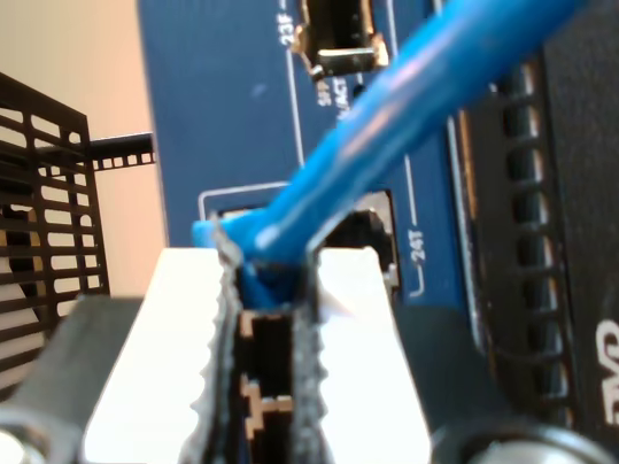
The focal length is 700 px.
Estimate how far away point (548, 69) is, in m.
0.098
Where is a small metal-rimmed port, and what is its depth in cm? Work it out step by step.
Position in the image: (338, 43)
Edges: (294, 42), (374, 29)
Span in pixels = √((374 - 294)² + (42 - 29)²) = 81 px
True span ≈ 1.3 cm
Distance from the camera = focal length · true span / span in pixels = 700 · 1.3 / 81 = 11.2 cm
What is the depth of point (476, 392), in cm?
7.7
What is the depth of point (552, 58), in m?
0.098
